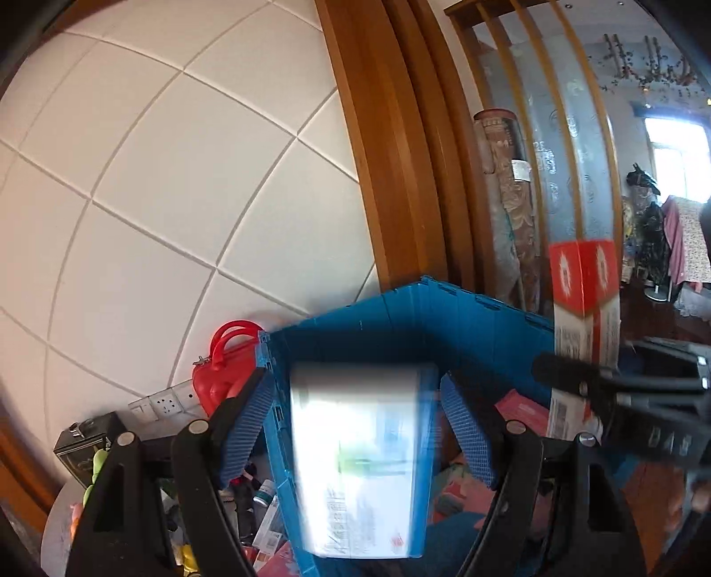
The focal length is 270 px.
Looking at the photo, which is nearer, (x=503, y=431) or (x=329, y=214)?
(x=503, y=431)

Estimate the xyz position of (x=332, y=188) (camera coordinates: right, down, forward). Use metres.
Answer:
(-0.062, -0.321, 0.740)

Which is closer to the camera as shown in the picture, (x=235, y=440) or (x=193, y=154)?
(x=235, y=440)

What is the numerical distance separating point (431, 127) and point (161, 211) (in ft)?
2.590

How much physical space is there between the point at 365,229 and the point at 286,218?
0.246 m

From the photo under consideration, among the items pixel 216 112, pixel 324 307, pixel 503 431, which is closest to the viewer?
pixel 503 431

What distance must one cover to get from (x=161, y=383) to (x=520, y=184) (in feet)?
4.782

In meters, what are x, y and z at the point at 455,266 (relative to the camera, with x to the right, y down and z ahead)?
(0.332, -0.108, 0.852)

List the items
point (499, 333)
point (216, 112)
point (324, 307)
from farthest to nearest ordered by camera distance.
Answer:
point (324, 307) → point (216, 112) → point (499, 333)

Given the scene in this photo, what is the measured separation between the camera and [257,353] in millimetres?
475

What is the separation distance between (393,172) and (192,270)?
597 millimetres

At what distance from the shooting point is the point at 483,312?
0.455 meters

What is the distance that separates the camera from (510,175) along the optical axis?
2.991 feet

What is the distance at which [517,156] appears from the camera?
0.888 m

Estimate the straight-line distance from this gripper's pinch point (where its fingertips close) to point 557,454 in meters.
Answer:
0.098

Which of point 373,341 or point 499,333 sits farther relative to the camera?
point 373,341

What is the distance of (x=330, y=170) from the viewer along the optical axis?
0.724 metres

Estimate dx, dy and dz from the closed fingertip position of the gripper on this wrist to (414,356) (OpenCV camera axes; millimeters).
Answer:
(153, 109, 540)

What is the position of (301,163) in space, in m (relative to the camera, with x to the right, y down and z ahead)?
(-0.145, -0.376, 0.678)

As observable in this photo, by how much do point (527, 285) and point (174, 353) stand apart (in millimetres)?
1331

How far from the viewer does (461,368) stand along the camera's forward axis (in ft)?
1.779

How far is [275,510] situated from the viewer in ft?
1.290

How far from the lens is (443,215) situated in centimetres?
78.9

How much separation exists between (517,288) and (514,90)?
3.255 feet

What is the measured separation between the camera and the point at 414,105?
63.9 centimetres

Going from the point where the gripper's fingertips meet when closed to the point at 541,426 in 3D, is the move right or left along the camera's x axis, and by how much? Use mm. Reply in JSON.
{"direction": "right", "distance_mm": 271}

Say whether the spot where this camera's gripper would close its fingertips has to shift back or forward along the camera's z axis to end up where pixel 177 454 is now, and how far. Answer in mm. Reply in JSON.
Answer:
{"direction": "back", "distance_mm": 76}
